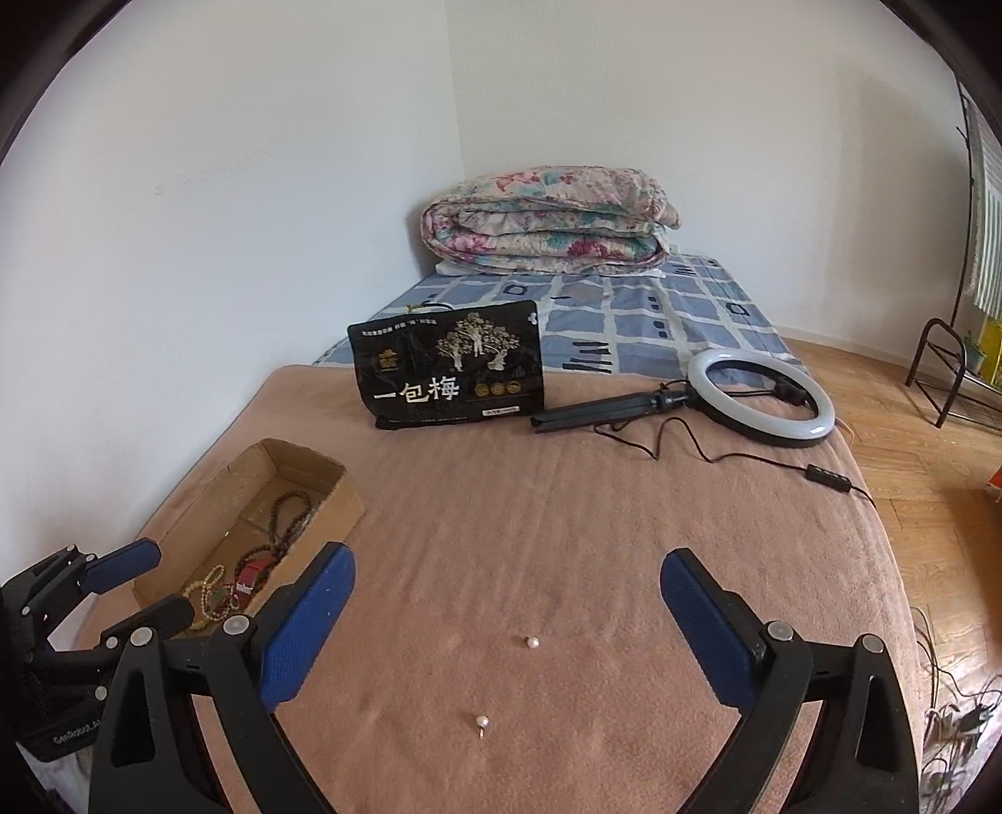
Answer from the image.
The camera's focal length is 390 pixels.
1. Which side edge of the image is the open cardboard box at pixel (342, 495) not close to, left or right?
right
2. If the robot shifts sideways to the camera's right, does it go toward or away from the open cardboard box at pixel (342, 495)?
away from
